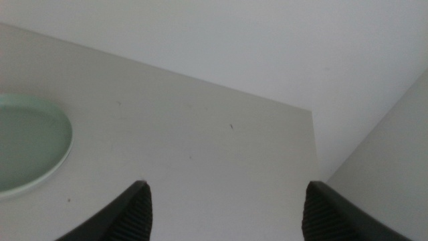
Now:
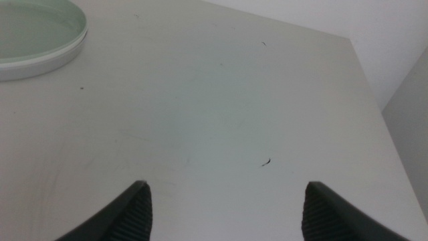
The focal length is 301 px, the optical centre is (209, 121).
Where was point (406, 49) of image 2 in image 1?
[362, 122]
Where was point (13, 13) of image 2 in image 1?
[8, 117]
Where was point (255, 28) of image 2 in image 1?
[226, 106]
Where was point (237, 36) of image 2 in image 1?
[209, 120]
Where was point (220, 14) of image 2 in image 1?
[196, 90]
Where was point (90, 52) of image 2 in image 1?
[76, 158]
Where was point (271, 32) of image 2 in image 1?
[240, 110]
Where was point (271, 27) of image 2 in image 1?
[241, 103]
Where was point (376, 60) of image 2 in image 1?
[335, 128]
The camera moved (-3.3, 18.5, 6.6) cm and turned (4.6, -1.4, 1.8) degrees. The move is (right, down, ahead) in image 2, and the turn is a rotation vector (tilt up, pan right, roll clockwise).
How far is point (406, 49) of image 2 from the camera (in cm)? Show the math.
Match in image 1: (362, 122)
Lens distortion: small
With the camera's turn undone = (362, 122) rotated by (-4.6, 1.4, -1.8) degrees = (372, 141)
Disparity in y = 141 - 49 = 92 px
Pixels from centre = 141 - 121 = 20 px
Depth = (focal length * move down - pixels from centre * move ahead) / disparity = (301 * 18.5 - 20 * 6.6) / 92 = (5568.5 - 132) / 92 = 5436.5 / 92 = 59.1 cm
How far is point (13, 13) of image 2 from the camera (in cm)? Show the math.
Match in image 1: (8, 117)
Lens distortion: small
With the camera's turn undone = (8, 117) rotated by (-4.6, 1.4, -1.8) degrees = (18, 147)
Disparity in y = 147 - 13 = 134 px
Pixels from centre = 147 - 121 = 26 px
Depth = (focal length * move down - pixels from centre * move ahead) / disparity = (301 * 18.5 - 26 * 6.6) / 134 = (5568.5 - 171.6) / 134 = 5396.9 / 134 = 40.3 cm
